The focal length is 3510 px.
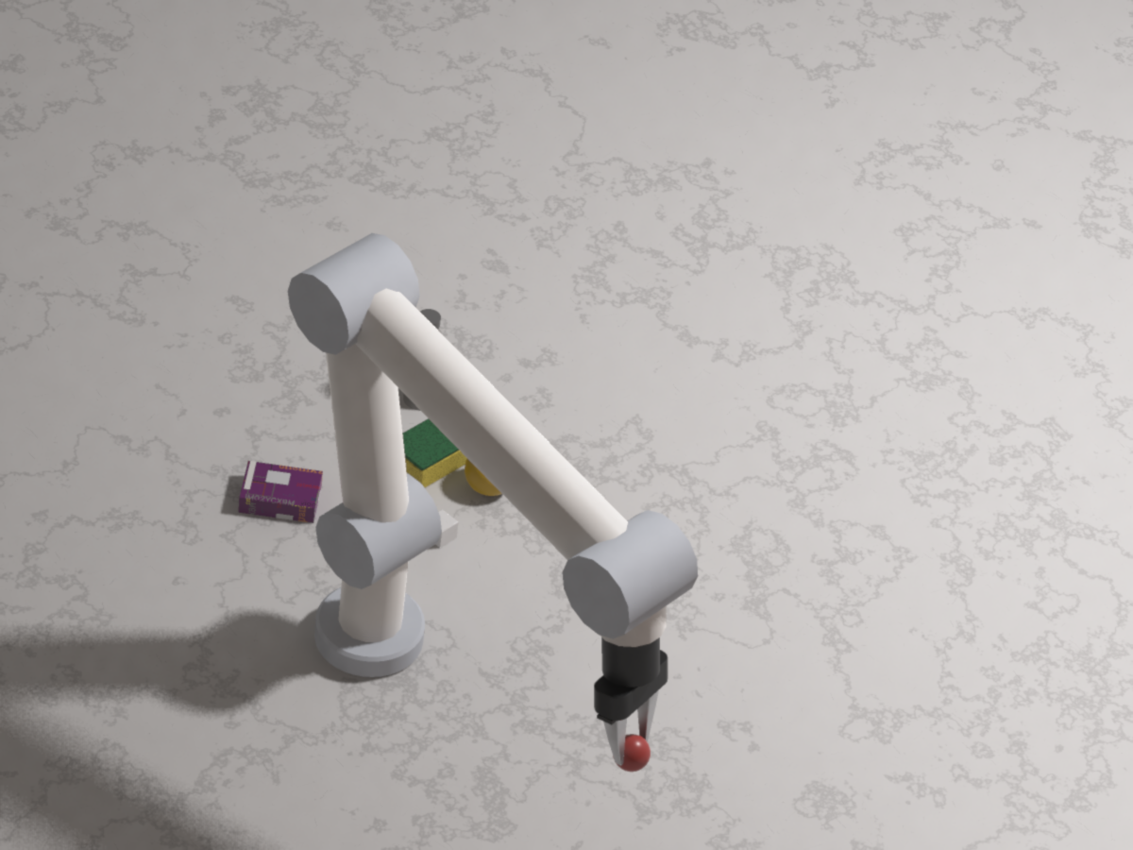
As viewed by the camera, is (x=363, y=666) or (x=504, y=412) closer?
(x=504, y=412)

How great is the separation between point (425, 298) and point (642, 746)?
982mm

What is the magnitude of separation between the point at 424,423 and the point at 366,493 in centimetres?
44.1

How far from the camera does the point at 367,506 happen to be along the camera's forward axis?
4.063 m

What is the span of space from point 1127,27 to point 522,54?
942mm

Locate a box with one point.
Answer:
(280,491)

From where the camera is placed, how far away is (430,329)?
389.7cm

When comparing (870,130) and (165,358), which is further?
(870,130)

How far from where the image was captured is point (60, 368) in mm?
4549

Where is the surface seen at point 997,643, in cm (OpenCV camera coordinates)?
(53.5, 27.1, 435.9)

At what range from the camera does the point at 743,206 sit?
493.4 centimetres

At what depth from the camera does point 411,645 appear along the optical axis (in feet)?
13.809

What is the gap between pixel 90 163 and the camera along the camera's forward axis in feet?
15.932

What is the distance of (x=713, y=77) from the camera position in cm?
514.4

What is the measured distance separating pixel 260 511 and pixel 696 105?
1.073 metres

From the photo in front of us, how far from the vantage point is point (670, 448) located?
14.951ft

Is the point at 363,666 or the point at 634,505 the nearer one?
the point at 363,666

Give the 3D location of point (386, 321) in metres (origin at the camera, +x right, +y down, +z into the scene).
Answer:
(-0.199, -0.115, 3.889)
